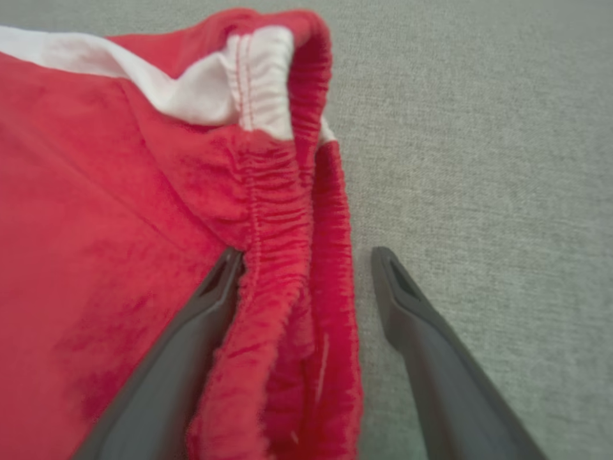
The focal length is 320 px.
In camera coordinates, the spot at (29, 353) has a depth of 8 centimeters.
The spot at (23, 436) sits 8 centimeters from the camera.
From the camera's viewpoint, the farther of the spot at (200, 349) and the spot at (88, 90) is the spot at (88, 90).
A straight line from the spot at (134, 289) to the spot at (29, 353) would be 3 centimeters long.
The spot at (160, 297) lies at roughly 9 centimeters from the camera.
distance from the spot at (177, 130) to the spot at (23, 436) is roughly 9 centimeters
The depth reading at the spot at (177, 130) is 10 centimeters.
